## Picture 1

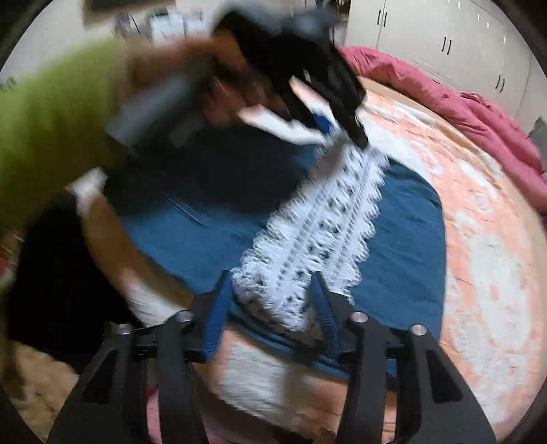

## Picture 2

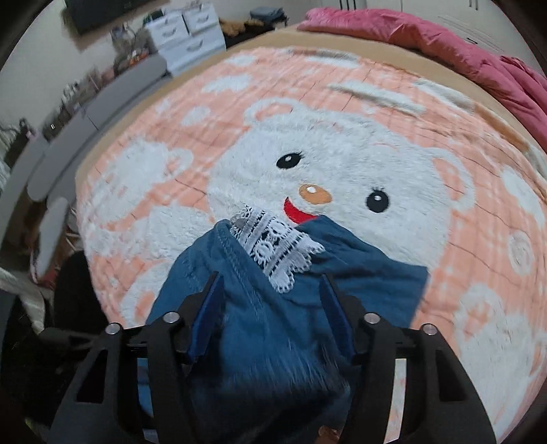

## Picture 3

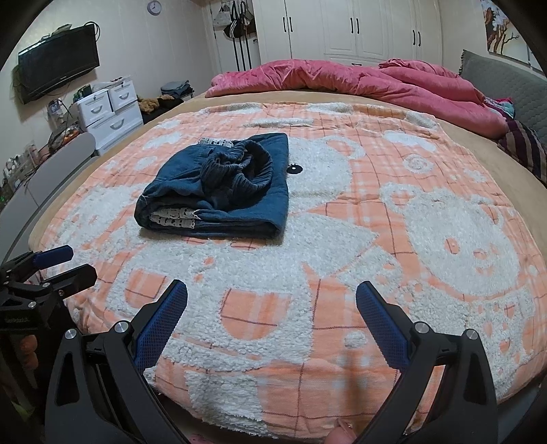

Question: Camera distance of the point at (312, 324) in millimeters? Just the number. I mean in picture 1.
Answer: 119

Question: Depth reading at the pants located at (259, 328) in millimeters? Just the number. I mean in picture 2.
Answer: 125

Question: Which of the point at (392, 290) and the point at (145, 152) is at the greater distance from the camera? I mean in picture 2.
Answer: point at (145, 152)

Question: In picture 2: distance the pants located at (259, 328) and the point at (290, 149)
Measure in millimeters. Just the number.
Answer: 210

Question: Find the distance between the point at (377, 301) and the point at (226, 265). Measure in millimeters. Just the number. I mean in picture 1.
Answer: 113

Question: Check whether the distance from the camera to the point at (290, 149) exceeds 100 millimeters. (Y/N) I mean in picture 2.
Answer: Y

